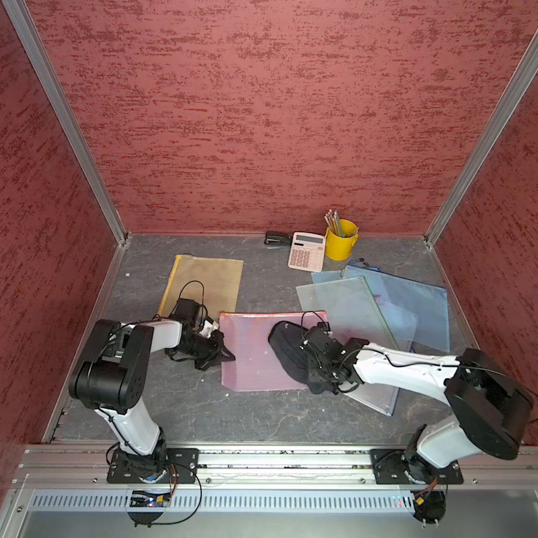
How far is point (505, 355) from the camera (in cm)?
89.8
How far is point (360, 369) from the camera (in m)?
0.60
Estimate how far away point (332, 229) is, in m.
1.09
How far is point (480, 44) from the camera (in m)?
0.78
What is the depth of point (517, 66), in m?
0.81
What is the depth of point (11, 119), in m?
0.72
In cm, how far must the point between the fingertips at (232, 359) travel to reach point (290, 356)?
16.3
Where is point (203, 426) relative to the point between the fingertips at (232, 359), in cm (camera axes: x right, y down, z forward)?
-6.4, 13.5, -11.0
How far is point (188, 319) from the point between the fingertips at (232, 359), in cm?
20.3
